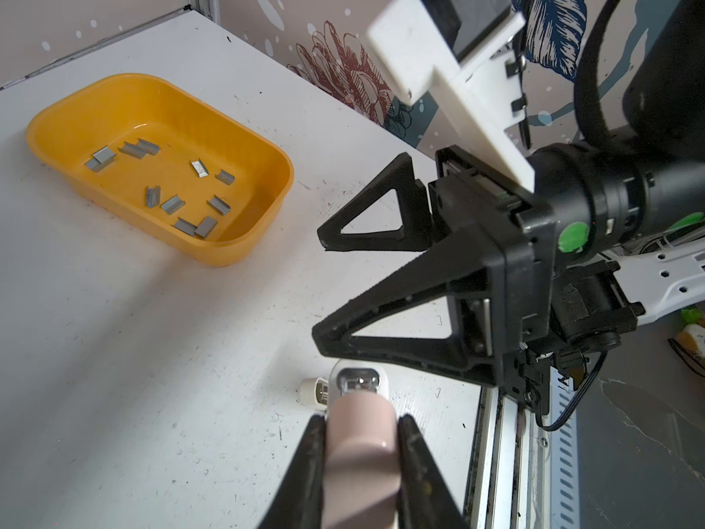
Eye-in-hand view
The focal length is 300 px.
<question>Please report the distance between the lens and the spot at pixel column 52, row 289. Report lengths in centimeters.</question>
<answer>30.1 centimetres.</answer>
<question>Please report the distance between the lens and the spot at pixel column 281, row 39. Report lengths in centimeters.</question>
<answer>59.5 centimetres.</answer>
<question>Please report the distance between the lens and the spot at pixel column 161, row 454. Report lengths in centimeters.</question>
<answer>26.9 centimetres.</answer>
